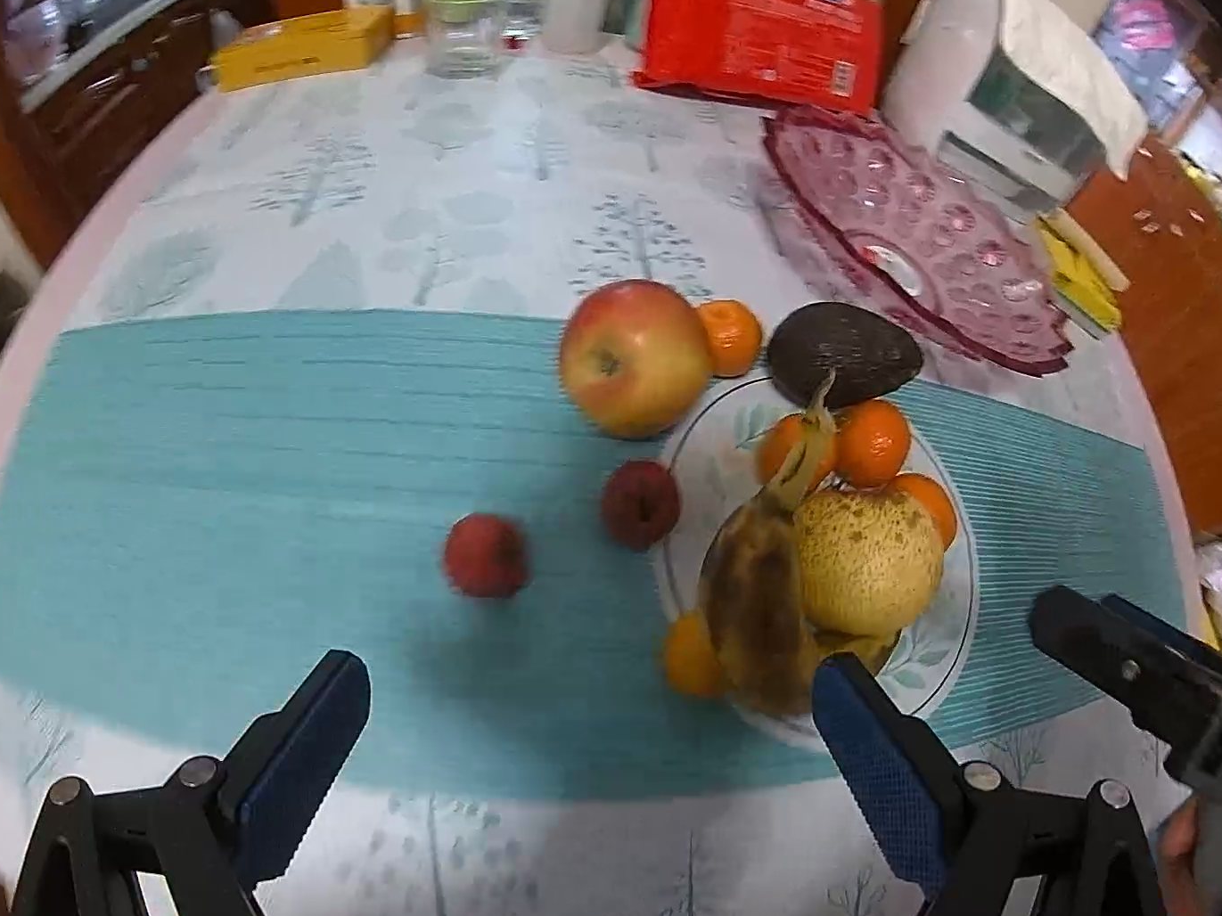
For my lab report, what is the width of the apple at x=634, y=352 (millimeters)? Format: JSON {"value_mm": 65}
